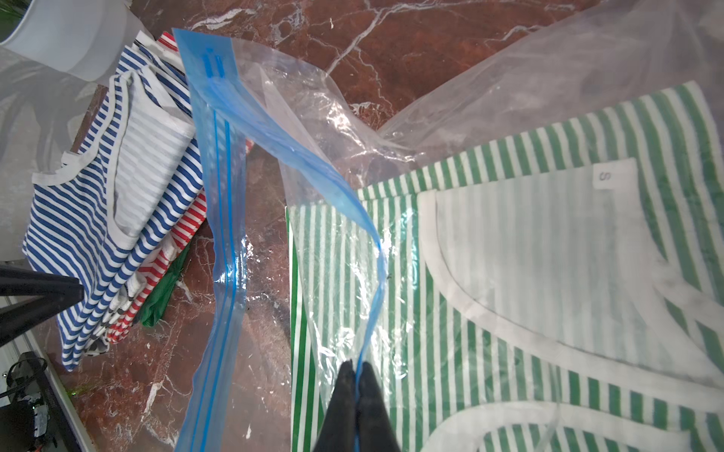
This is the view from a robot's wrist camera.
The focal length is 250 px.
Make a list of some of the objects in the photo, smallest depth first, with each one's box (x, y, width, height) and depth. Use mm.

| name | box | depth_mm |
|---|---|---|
| green striped shirt | [288, 82, 436, 369] | 185 |
| dark green cloth | [138, 246, 53, 81] | 293 |
| blue striped shirt | [23, 43, 179, 327] | 293 |

